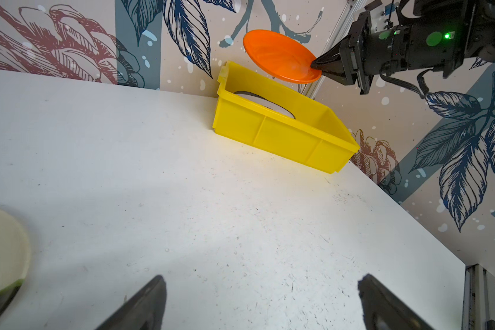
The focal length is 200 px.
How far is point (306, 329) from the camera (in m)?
0.233
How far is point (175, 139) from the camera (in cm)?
37.9
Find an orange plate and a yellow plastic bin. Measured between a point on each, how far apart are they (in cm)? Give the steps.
Orange plate: pixel (281, 56), depth: about 36.3 cm
Yellow plastic bin: pixel (313, 139), depth: about 46.7 cm
Offset in the image plane: about 15.3 cm
Depth offset = 46.7 - 36.3 = 10.4 cm
Straight-line distance = sqrt(offset in the image plane^2 + depth offset^2) = sqrt(15.3^2 + 10.4^2) = 18.5 cm
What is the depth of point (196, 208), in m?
0.288
